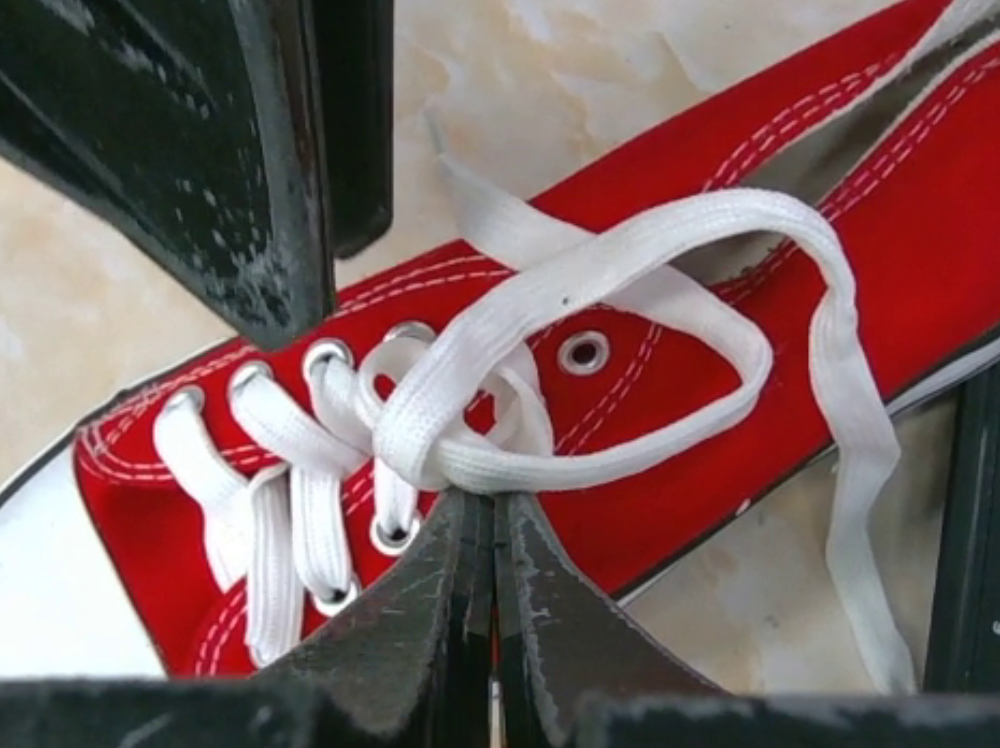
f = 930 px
### If the white shoelace located at (278, 547) and the red canvas shoe located at (620, 357) were packed into a tray keeping their left-to-right order from the photo, which end would the white shoelace located at (278, 547) go in, right or left?
left

### Tapping the white shoelace located at (278, 547) on its left edge sends it which way, toward the centre or away from the centre of the image?
toward the centre

### Suppose the photo is turned upside down. Does the red canvas shoe located at (620, 357) end up nearer the top than the white shoelace located at (278, 547)?
no

